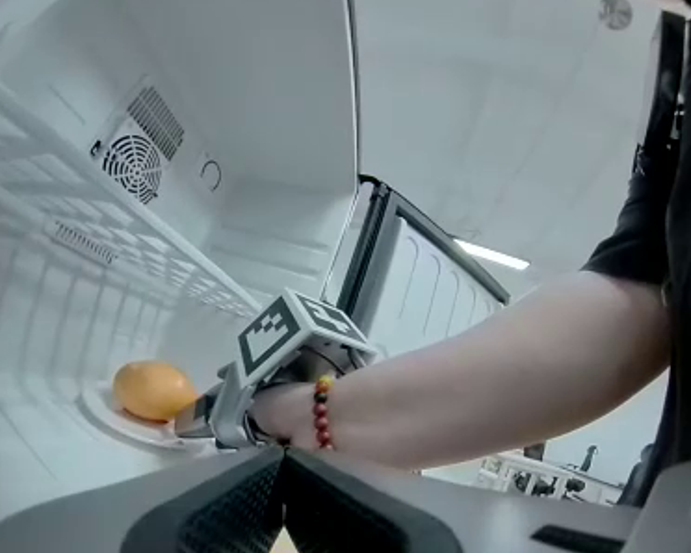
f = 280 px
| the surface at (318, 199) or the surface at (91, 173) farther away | The surface at (318, 199) |
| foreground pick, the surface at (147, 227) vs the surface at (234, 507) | The surface at (234, 507) |
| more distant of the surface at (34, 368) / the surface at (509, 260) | The surface at (509, 260) |
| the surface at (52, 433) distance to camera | 0.12 m |
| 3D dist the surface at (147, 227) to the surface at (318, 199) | 0.33 m |
